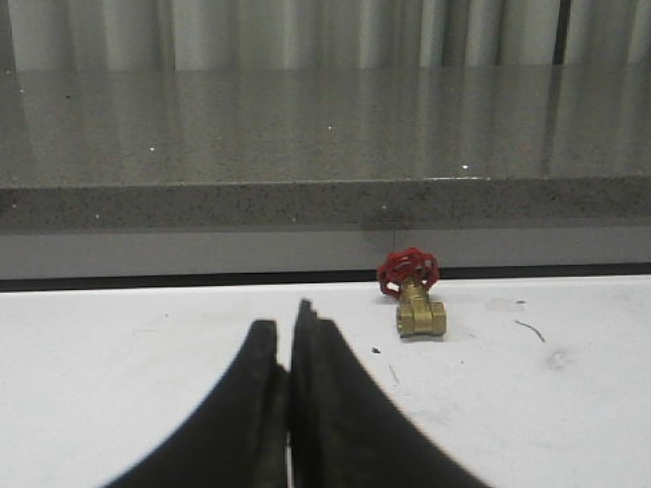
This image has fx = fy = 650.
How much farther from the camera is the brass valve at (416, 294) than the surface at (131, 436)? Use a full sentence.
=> The extra depth of the brass valve at (416, 294) over the surface at (131, 436) is 116 mm.
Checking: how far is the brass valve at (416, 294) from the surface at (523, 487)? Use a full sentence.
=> In the real scene, the brass valve at (416, 294) and the surface at (523, 487) are separated by 178 mm, point to point.
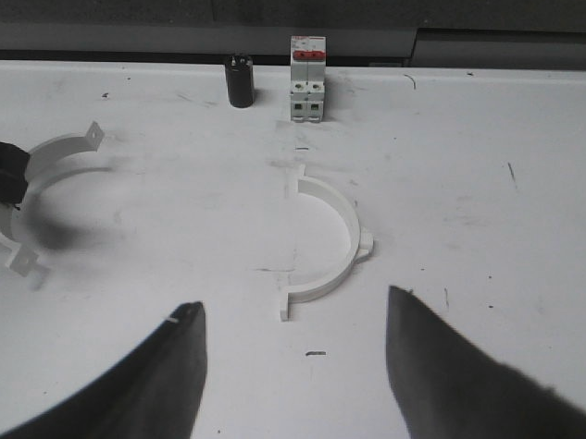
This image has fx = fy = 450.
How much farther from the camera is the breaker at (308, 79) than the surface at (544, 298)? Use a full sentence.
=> The extra depth of the breaker at (308, 79) over the surface at (544, 298) is 84 mm.
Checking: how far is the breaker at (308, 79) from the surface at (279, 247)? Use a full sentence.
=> In the real scene, the breaker at (308, 79) and the surface at (279, 247) are separated by 179 mm, point to point.
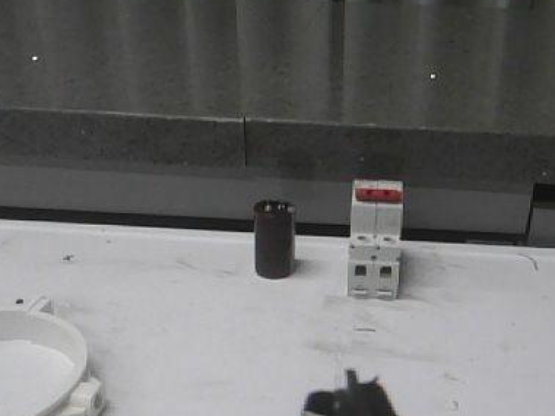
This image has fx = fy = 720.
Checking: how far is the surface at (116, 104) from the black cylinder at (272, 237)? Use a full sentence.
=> In the real scene, the surface at (116, 104) and the black cylinder at (272, 237) are separated by 178 mm, point to point.
